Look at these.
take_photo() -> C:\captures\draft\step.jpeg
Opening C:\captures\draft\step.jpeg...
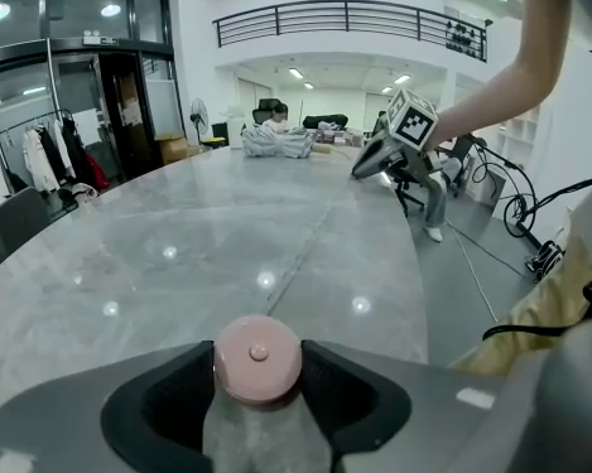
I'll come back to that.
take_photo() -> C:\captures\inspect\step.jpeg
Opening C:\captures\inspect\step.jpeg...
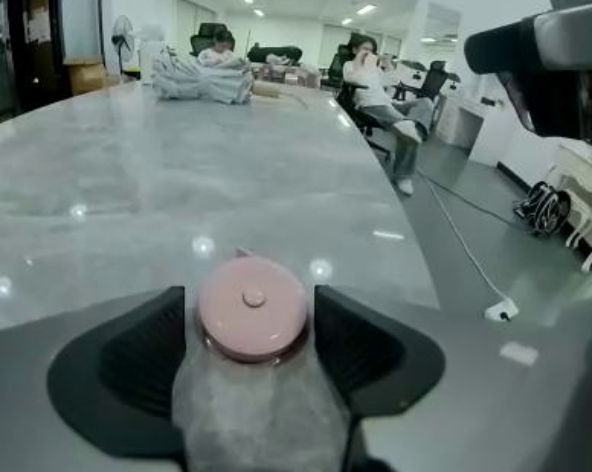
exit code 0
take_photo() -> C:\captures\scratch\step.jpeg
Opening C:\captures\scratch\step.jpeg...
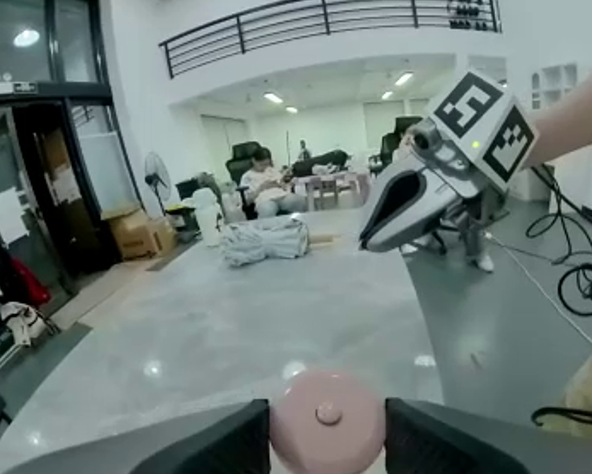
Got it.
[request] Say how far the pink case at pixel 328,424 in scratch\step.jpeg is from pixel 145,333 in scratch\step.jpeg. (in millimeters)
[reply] 476 mm
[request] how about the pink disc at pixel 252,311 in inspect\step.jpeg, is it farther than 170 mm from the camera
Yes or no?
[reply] no
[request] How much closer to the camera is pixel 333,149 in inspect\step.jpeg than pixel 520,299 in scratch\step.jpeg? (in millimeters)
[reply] 914 mm
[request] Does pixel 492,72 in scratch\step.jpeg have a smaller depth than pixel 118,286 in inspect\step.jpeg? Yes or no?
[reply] no
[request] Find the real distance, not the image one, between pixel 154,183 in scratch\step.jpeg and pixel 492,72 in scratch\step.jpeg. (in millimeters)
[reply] 6081 mm
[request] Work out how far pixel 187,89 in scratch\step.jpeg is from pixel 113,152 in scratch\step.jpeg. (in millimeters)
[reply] 1793 mm
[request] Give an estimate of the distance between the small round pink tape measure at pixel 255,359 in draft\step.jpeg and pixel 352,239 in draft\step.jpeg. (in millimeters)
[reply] 172 mm
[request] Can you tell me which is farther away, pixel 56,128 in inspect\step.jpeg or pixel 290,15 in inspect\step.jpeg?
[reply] pixel 290,15 in inspect\step.jpeg
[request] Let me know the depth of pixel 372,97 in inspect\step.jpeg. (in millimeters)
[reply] 1595 mm
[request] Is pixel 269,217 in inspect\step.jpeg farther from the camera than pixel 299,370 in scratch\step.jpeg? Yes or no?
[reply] no
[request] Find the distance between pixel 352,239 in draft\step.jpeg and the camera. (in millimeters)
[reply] 221 mm
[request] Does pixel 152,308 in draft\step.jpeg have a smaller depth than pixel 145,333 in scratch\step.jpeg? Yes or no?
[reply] yes
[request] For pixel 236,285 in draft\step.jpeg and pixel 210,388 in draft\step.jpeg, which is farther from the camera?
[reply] pixel 236,285 in draft\step.jpeg
